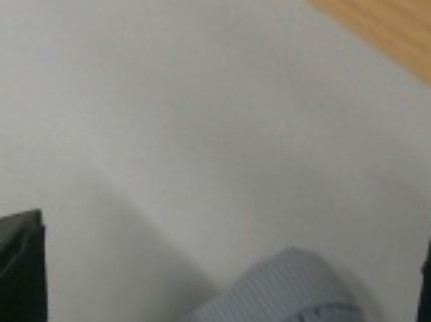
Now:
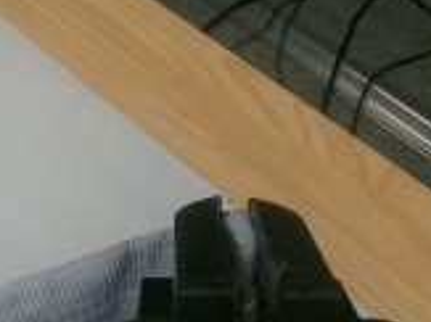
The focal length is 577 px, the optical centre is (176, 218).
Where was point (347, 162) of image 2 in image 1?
out of view
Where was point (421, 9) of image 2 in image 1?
out of view
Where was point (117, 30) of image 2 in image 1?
out of view
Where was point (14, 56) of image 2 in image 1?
[237, 5]
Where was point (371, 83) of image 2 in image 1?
out of view
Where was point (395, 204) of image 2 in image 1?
out of view
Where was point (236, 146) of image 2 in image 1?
out of view
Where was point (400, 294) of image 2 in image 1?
out of view
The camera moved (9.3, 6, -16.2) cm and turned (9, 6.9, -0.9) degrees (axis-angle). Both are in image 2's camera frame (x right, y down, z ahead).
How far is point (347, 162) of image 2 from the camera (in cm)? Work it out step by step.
In image 1: out of view, so can't triangulate
Depth ≈ 33.3 cm
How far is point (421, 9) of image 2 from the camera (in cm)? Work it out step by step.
In image 1: out of view, so can't triangulate
Depth ≈ 139.7 cm
